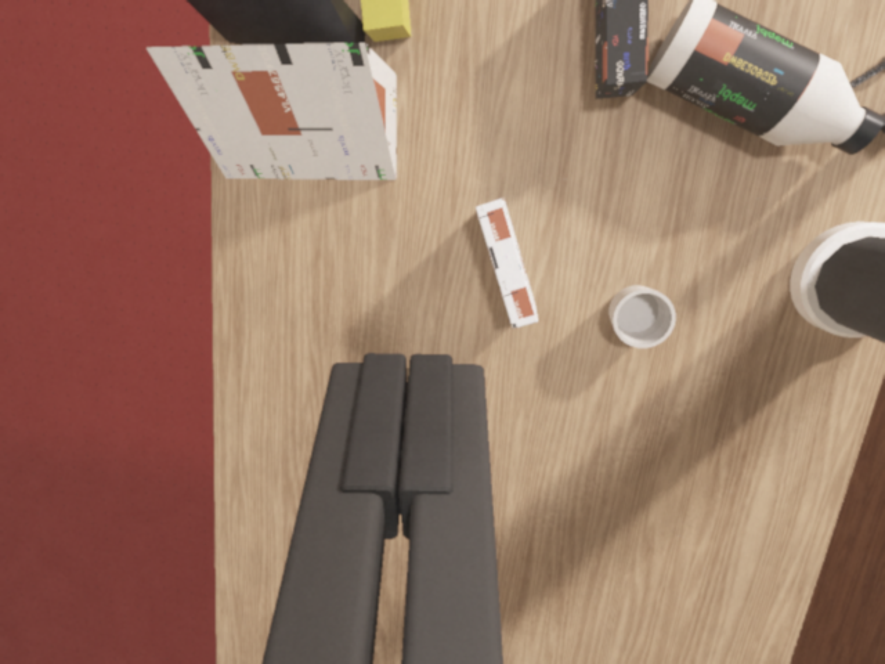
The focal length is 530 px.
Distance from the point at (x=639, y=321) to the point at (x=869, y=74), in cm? 24.0 centimeters
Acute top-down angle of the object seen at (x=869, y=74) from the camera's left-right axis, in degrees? 33 deg
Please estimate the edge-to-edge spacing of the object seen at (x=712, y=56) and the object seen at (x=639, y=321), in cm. 13.2 centimeters
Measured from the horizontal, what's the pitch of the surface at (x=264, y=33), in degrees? 79 deg
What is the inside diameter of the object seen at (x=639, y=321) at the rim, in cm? 4.2 centimeters
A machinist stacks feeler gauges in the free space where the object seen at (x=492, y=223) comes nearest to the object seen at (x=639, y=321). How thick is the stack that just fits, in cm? 6.1 centimeters
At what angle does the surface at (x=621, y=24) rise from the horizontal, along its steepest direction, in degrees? 0 deg
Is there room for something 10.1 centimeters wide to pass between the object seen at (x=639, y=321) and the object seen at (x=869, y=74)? Yes
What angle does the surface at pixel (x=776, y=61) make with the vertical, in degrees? 79 deg
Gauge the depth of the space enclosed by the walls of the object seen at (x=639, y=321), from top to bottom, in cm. 3.4 centimeters
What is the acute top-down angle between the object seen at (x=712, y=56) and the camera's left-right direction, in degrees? 26 deg
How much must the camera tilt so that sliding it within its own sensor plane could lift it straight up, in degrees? 74 deg
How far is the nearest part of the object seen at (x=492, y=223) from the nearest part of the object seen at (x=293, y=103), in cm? 7.8 centimeters
